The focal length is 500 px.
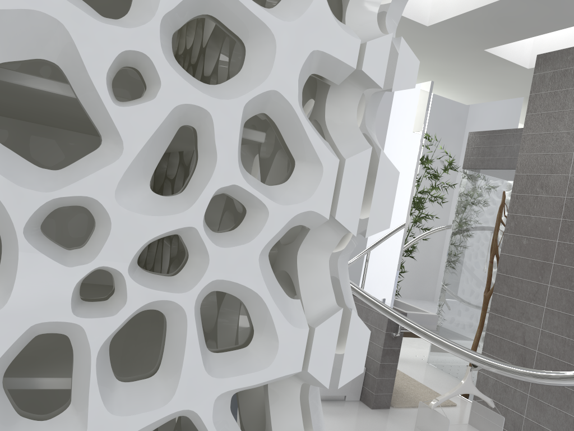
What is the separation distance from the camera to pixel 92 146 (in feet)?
5.09

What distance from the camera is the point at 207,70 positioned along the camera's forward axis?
1.84 metres

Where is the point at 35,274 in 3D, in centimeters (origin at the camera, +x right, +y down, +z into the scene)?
(-34, 8, 67)

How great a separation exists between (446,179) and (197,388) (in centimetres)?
1263

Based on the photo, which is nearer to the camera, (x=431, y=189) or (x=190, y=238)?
(x=190, y=238)

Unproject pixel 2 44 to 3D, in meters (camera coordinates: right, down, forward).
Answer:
(-0.38, -0.23, 0.66)

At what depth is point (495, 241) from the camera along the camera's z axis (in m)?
5.03

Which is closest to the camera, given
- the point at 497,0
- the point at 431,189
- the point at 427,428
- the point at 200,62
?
the point at 200,62

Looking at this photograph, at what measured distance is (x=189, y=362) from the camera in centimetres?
78

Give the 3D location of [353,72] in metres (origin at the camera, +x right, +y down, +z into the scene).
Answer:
(0.12, -0.26, 0.90)

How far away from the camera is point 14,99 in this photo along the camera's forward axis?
0.97 metres

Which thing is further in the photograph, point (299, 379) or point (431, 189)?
point (431, 189)

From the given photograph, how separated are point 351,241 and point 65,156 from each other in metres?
1.01

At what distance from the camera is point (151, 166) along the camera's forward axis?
0.76 m

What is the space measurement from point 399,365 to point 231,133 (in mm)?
5509

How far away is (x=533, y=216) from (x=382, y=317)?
64.1 inches

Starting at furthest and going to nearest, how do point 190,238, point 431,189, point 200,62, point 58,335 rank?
point 431,189 > point 200,62 > point 58,335 > point 190,238

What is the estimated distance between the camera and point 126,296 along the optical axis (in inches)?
28.6

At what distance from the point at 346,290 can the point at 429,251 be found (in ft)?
40.0

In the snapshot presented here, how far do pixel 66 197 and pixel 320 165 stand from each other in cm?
40

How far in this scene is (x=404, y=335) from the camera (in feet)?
27.5

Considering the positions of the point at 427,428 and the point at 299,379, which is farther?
the point at 427,428

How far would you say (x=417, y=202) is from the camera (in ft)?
27.4
